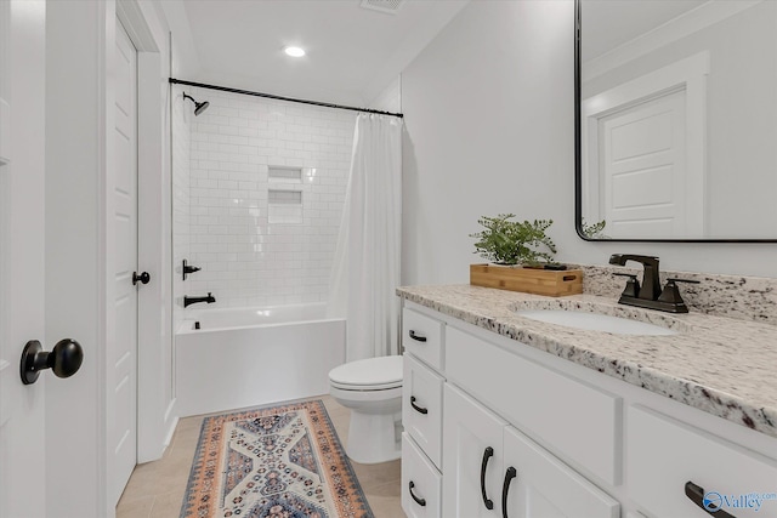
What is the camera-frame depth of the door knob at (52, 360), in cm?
55.6
